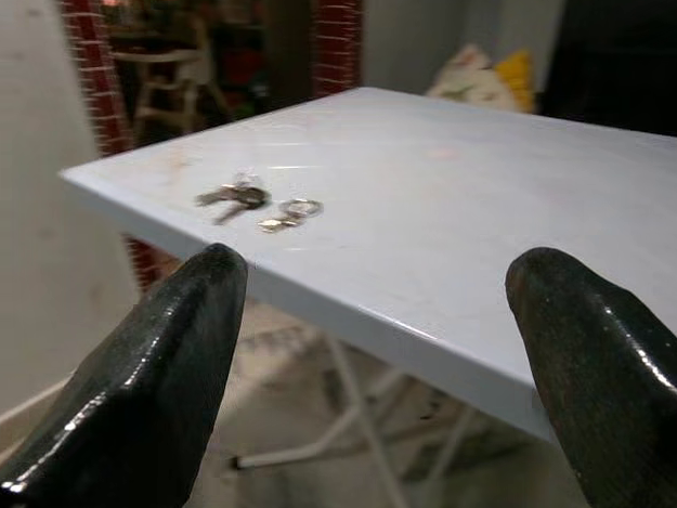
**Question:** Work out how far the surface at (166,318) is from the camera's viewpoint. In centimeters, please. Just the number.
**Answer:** 6.8

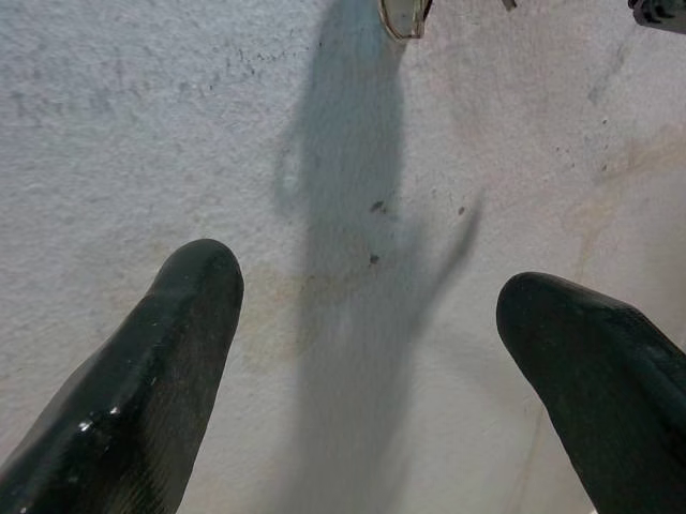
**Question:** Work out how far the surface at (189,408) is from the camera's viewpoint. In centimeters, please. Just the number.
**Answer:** 7.1

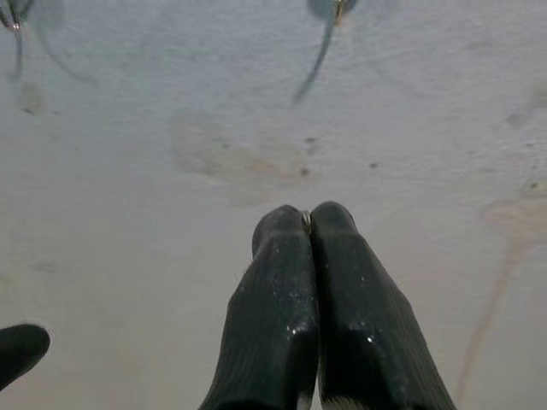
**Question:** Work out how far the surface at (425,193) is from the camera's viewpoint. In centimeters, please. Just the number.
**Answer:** 27.9

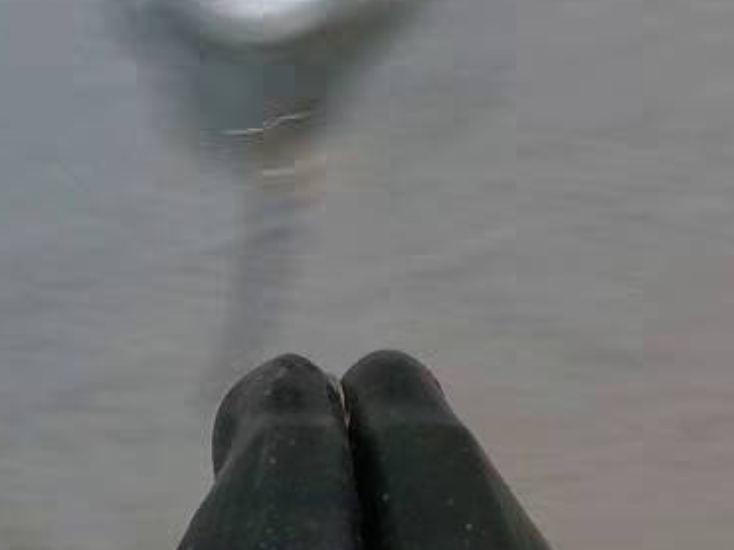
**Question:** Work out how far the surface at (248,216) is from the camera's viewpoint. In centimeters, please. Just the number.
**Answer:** 15.1

